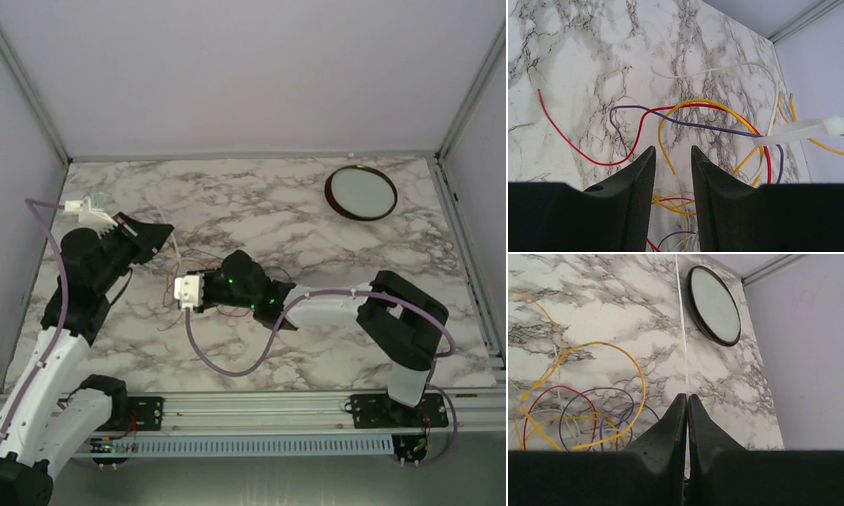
What is the direct line distance between pixel (530,431) and the dish at (715,305)? 19.7in
I'd like to know how much farther pixel (750,358) is than the dish at (715,305) from where the camera is. 4.3in.
Please give distance of pixel (558,431) from pixel (749,383). Roughly 20.3in.
How far is it from pixel (671,330) over to pixel (521,275)? Approximately 11.1in.
Of the two, pixel (749,383) and pixel (530,431), which one is farther back? Farther: pixel (749,383)
Which has more distance from the camera: pixel (671,330) or pixel (510,487)? That would be pixel (671,330).
